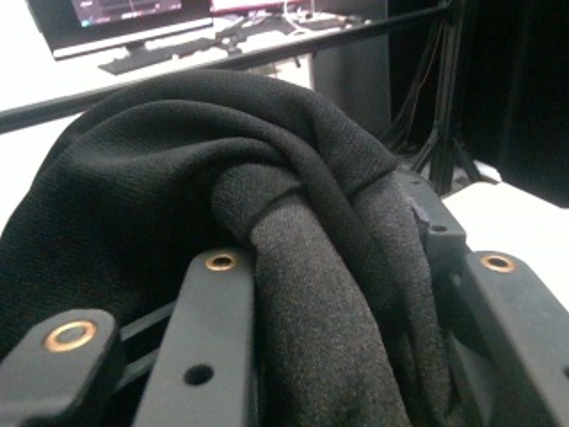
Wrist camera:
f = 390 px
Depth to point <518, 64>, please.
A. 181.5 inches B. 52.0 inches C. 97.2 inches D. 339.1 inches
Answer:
B
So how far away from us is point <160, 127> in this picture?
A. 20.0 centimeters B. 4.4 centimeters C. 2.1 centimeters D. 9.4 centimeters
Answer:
D
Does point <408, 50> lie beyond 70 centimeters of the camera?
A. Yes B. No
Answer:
A
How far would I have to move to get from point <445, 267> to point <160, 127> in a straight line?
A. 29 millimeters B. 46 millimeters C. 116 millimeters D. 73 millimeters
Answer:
D
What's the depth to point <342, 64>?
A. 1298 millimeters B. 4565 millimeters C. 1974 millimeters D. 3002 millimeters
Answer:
C
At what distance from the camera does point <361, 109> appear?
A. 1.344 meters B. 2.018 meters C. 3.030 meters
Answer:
B
